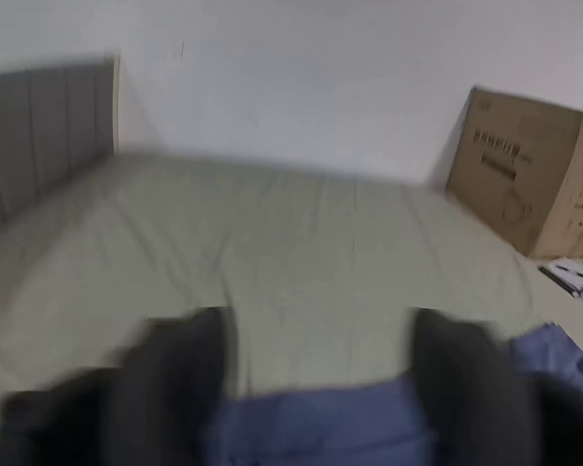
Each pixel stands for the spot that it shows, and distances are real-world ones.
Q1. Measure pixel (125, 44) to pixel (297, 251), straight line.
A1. It comes to 106.6 centimetres.

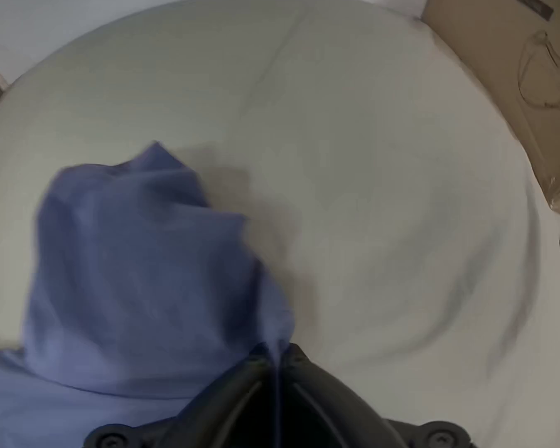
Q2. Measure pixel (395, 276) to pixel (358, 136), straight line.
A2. It comes to 10.6 centimetres.

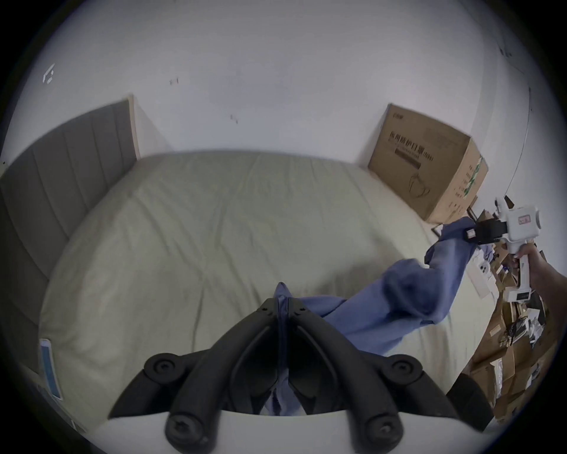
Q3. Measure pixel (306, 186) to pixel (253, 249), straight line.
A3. It comes to 36.5 centimetres.

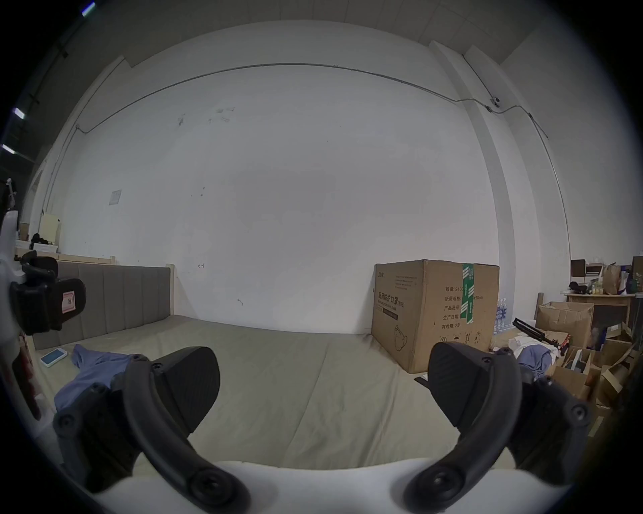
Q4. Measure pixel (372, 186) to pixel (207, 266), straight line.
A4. It comes to 136.4 centimetres.

